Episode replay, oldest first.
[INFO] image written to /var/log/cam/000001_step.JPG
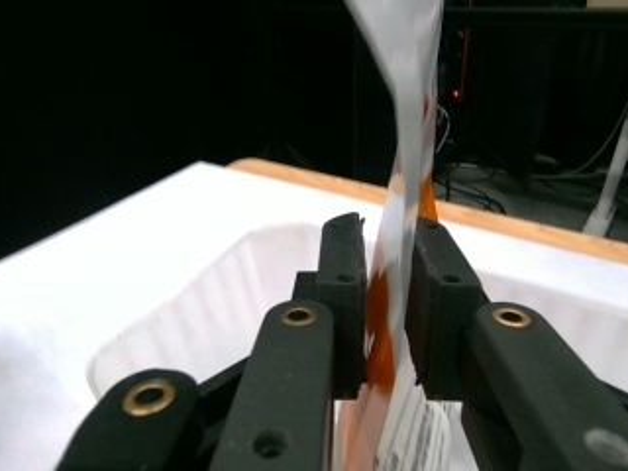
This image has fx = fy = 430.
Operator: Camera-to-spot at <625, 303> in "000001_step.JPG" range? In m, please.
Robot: Approx. 0.28 meters.
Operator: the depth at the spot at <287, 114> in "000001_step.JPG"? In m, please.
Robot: Approx. 1.54 meters.
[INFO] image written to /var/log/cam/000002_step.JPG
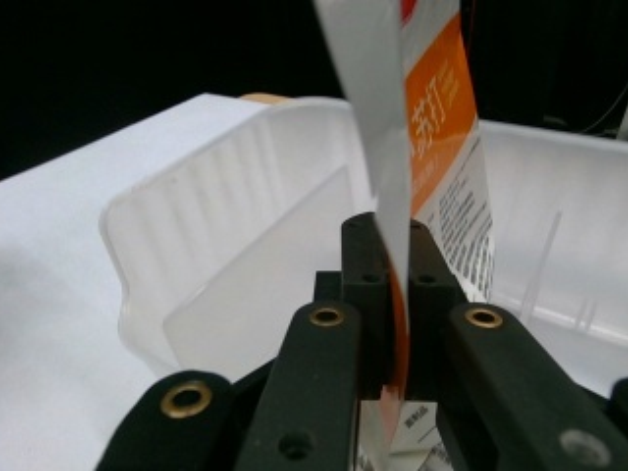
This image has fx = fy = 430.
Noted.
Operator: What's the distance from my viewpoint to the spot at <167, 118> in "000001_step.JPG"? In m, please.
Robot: Approx. 1.25 meters.
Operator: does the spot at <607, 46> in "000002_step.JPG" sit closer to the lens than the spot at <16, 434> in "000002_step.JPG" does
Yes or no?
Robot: No.
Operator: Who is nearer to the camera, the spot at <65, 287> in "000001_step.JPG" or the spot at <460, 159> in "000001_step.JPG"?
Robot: The spot at <65, 287> in "000001_step.JPG".
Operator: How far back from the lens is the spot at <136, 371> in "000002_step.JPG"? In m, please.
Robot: Approx. 0.21 meters.
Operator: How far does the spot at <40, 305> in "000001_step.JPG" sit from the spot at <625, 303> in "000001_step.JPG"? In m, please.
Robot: Approx. 0.44 meters.
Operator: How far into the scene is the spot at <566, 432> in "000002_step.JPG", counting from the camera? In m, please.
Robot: Approx. 0.05 meters.
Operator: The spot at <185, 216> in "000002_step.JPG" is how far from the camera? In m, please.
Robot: Approx. 0.19 meters.
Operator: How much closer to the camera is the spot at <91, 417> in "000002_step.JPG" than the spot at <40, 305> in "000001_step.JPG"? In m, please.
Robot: 0.16 meters.
